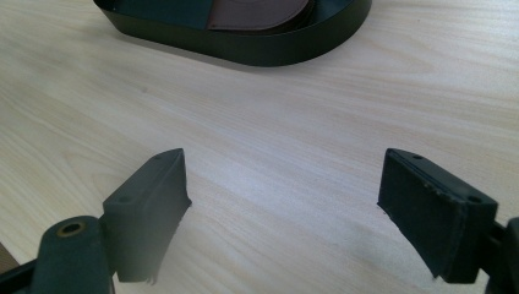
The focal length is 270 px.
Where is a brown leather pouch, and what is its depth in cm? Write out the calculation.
Pixel: (242, 16)
Edges: (209, 17), (309, 17)
Apparent size = 309 - 209 = 100 px
Actual size: about 7.8 cm
Depth = focal length * actual size / apparent size = 270 * 7.8 / 100 = 21.1 cm
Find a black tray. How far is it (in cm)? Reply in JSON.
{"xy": [146, 20], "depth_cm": 23.2}
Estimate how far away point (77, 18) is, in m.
0.321
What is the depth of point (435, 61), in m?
0.177
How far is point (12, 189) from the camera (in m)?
0.211
